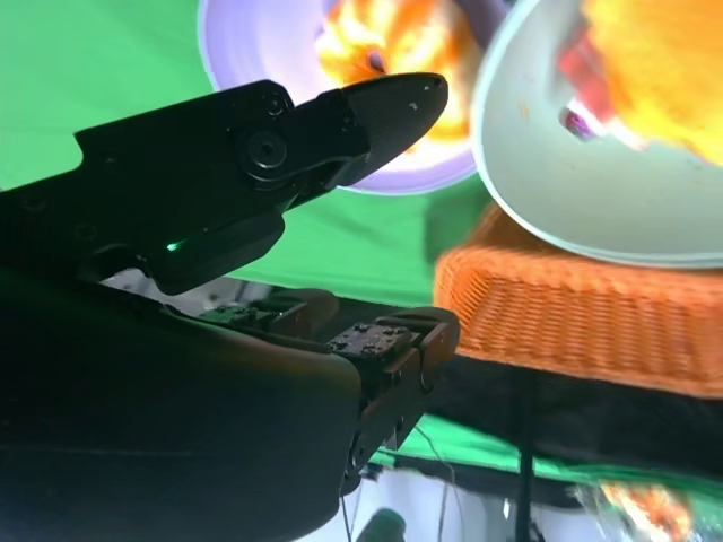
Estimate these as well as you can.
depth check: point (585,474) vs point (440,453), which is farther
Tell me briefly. Of the pair point (585,474) and point (440,453), the one farther out is point (440,453).
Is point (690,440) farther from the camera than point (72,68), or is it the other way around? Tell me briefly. Between point (690,440) and point (72,68), the one lying at greater depth is point (690,440).
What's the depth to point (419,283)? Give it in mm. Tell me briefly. The camera is separated from point (419,283) by 504 millimeters.
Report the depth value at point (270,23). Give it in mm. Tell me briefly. Point (270,23) lies at roughly 264 millimeters from the camera.
